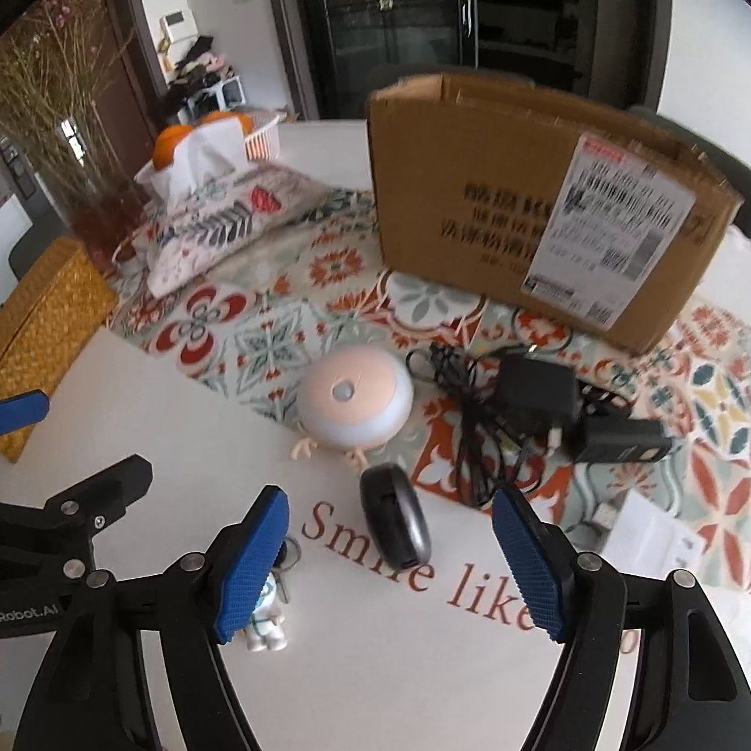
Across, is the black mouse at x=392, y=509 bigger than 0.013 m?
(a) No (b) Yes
b
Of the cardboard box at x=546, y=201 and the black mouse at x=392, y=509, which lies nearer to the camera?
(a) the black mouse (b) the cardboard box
a
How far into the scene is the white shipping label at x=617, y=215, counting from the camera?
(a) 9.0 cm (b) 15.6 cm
b
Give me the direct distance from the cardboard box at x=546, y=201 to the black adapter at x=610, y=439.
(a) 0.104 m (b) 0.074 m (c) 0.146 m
c
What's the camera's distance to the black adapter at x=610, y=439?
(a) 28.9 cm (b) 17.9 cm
b
